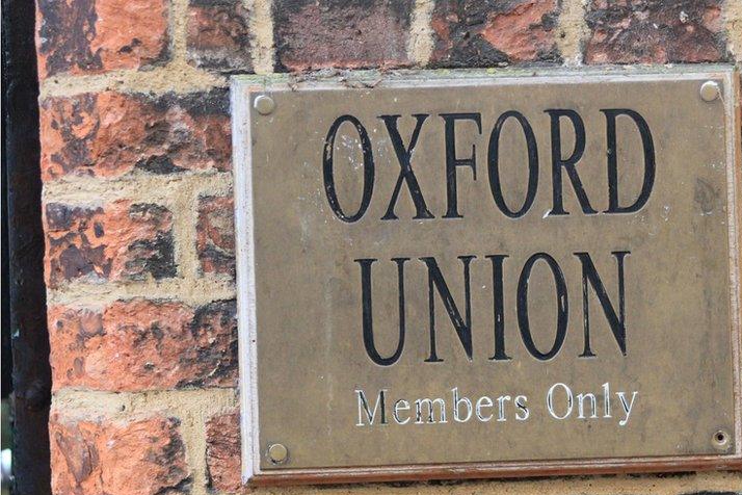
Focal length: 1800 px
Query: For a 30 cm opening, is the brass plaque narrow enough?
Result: No
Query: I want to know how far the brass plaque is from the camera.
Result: 133 cm
